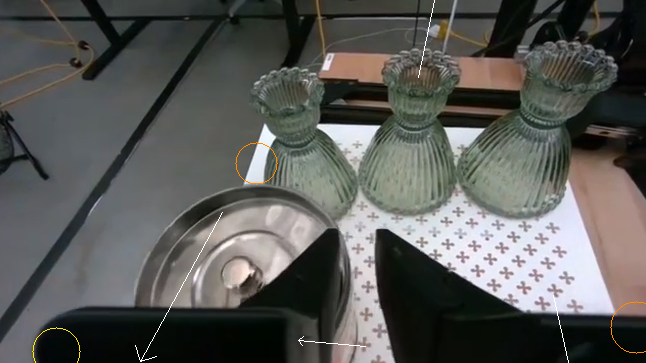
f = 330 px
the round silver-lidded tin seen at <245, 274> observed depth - 12 cm.
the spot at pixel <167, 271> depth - 12 cm.
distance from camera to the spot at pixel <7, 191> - 166 cm.
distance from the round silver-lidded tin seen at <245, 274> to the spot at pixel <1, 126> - 213 cm.
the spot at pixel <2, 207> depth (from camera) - 160 cm.
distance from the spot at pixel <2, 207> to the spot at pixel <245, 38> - 167 cm.
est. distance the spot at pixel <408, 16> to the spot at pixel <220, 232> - 243 cm.
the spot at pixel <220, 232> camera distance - 13 cm.
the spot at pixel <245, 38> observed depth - 231 cm.
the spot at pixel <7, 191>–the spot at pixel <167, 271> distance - 217 cm.
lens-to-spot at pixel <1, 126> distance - 159 cm.
